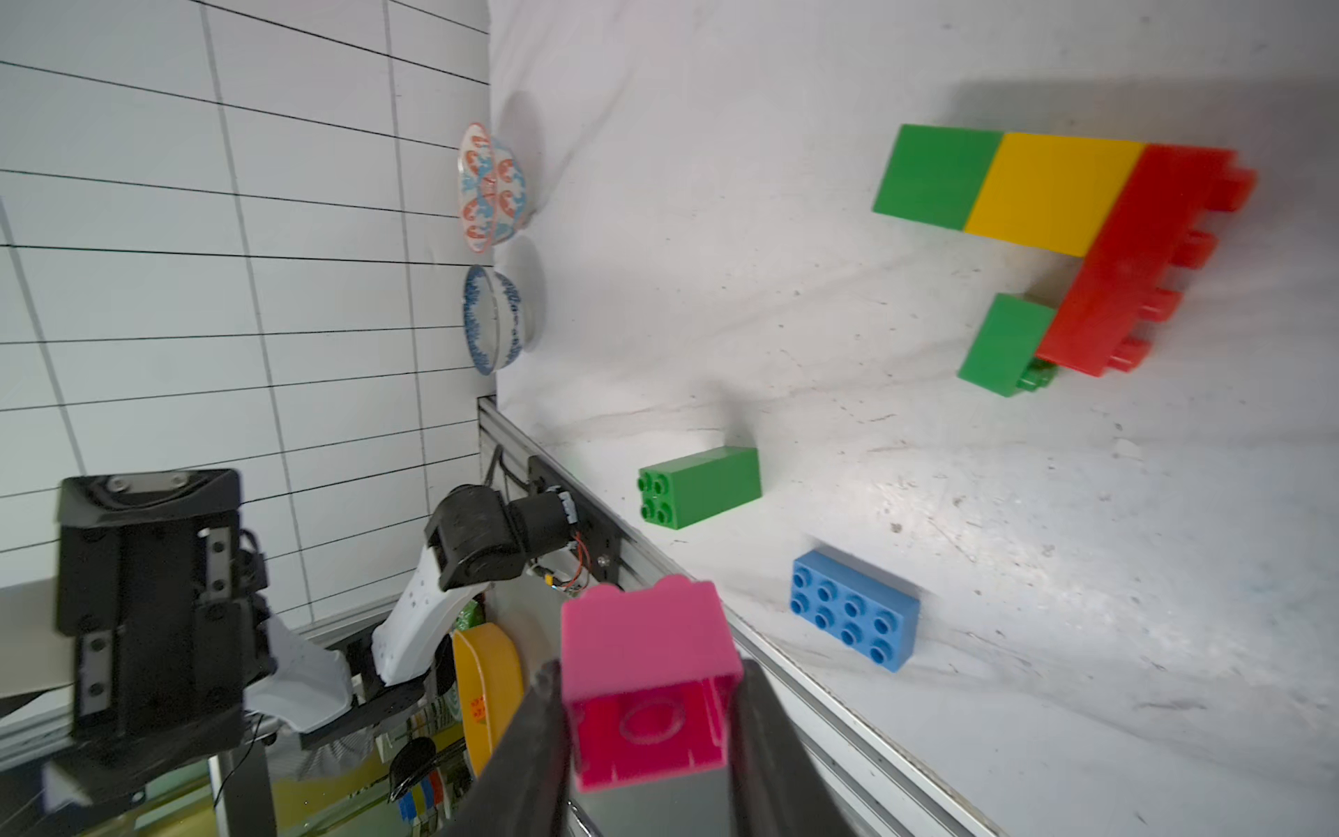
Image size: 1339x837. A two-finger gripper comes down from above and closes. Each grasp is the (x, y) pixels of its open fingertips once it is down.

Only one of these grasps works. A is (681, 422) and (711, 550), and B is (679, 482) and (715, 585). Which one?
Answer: A

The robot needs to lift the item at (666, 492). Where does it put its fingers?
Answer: [[676, 435], [706, 540]]

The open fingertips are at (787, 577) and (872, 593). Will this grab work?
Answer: No

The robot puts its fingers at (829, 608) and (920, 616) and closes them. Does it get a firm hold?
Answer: No

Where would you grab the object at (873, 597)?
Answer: [[851, 657], [865, 548]]

